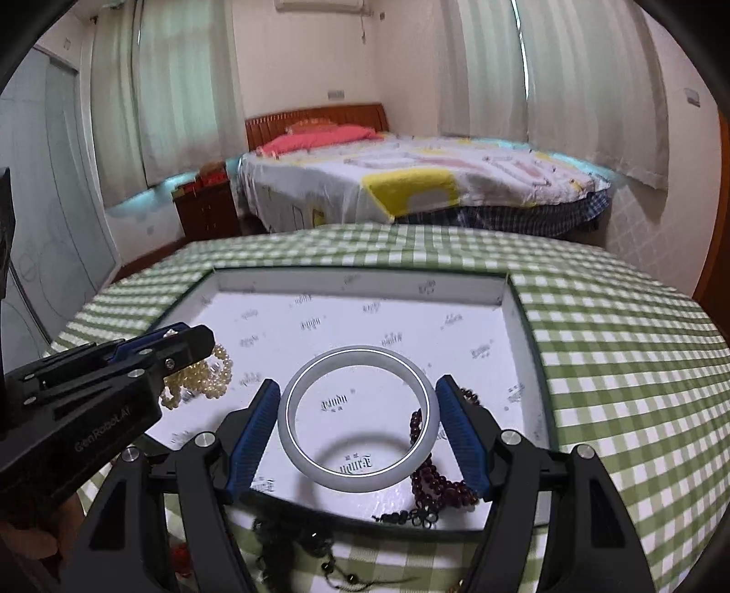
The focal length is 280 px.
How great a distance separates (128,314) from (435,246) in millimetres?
487

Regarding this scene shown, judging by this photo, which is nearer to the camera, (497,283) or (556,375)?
(556,375)

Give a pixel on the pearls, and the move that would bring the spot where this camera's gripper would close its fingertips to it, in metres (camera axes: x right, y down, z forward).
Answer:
[205, 378], offset (-0.084, 0.000, 0.006)

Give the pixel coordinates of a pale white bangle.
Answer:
(358,481)

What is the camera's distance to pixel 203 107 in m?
1.556

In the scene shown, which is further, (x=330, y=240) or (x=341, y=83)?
(x=341, y=83)

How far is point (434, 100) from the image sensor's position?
1.745 m

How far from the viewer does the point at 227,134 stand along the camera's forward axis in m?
1.778

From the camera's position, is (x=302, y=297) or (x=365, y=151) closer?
(x=302, y=297)

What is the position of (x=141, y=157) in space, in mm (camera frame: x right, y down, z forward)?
(-1716, -1249, 1473)

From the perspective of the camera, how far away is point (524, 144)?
4.156 feet

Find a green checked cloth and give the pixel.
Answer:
[629,365]

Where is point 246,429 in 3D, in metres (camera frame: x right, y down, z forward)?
(-0.035, 0.037, 0.079)

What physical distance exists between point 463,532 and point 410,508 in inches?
1.59

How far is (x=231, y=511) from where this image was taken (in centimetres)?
12.4

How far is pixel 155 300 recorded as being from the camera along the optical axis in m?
0.343

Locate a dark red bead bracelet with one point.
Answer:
(437, 483)

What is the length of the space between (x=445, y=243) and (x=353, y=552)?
41.3 centimetres

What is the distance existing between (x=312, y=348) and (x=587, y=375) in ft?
0.776

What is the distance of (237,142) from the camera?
6.057 feet

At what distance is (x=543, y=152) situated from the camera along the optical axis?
115.6 centimetres
